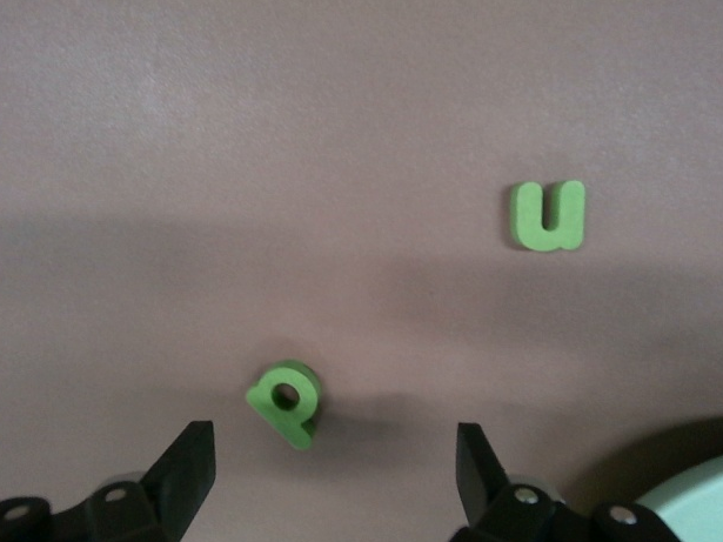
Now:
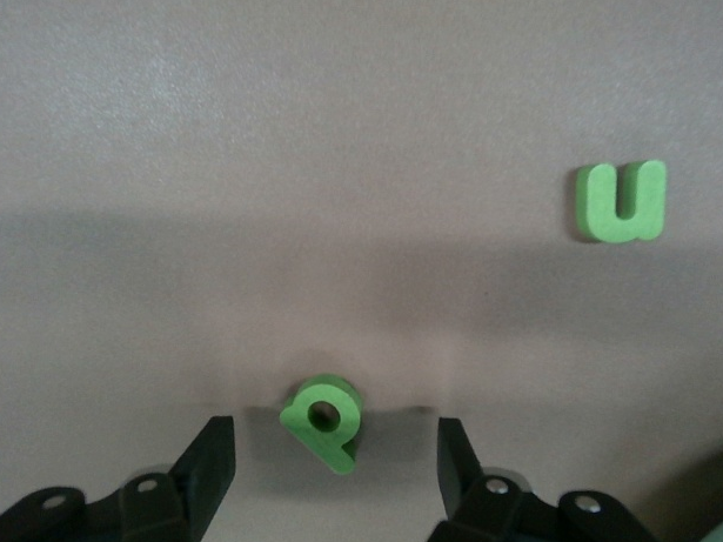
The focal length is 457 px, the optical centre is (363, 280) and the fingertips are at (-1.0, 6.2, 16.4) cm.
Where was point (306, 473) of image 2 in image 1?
[266, 446]
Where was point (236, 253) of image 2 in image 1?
[213, 250]
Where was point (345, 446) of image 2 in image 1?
[304, 424]
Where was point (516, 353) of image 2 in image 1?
[458, 347]
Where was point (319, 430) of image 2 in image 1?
[280, 409]
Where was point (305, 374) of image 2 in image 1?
[270, 359]
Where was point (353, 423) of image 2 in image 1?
[311, 404]
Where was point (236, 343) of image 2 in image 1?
[211, 330]
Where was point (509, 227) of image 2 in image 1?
[452, 234]
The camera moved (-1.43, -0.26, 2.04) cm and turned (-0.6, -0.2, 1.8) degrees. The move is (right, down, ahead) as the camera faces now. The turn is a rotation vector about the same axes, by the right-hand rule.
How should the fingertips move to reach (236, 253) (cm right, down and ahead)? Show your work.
Match in image 1: (213, 250)
Lens distortion: small
With the camera's turn undone = (213, 250) rotated by (0.6, 0.2, -1.8) degrees = (214, 250)
Disparity in x = 214 - 236 = -22 px
Pixels from centre = 214 - 363 = -149 px
Depth = (focal length · move right - pixels from centre · move ahead) / disparity = (457 · (-1.43) - (-149) · 2.04) / (-22) = (-653.51 - (-303.96)) / (-22) = -349.55 / (-22) = 15.9 cm
Right of the camera = (x - centre x) · depth / focal length = (236 - 363) · 15.9 / 457 = -4.4 cm
Down from the camera = (y - centre y) · depth / focal length = (253 - 280) · 15.9 / 457 = -0.9 cm
Offset = (right, down, depth) - fingertips = (-4.4, -0.9, 15.9) - (-1.0, 6.2, 16.4) = (-3.4, -7.1, -0.5) cm
Between the fingers? no
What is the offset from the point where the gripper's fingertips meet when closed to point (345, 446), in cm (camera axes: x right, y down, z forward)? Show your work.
Match in image 1: (304, 424)
Lens distortion: small
With the camera's turn undone = (304, 424) rotated by (0.6, 0.2, -1.8) degrees = (310, 420)
Disparity in x = 310 - 345 = -35 px
Pixels from centre = 310 - 363 = -53 px
Depth = (focal length · move right - pixels from centre · move ahead) / disparity = (457 · (-1.43) - (-53) · 2.04) / (-35) = (-653.51 - (-108.12)) / (-35) = -545.39 / (-35) = 15.6 cm
Right of the camera = (x - centre x) · depth / focal length = (345 - 363) · 15.6 / 457 = -0.6 cm
Down from the camera = (y - centre y) · depth / focal length = (446 - 280) · 15.6 / 457 = 5.7 cm
Offset = (right, down, depth) - fingertips = (-0.6, 5.7, 15.6) - (-1.0, 6.2, 16.4) = (0.4, -0.5, -0.8) cm
Between the fingers? yes
